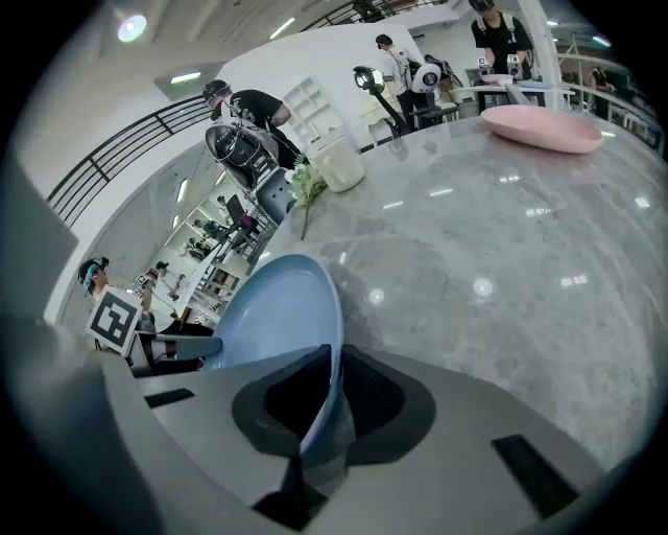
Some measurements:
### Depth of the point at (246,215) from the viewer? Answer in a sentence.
That's 2.180 m.

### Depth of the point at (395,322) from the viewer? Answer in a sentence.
That's 0.120 m.

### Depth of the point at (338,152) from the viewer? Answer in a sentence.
That's 0.261 m.

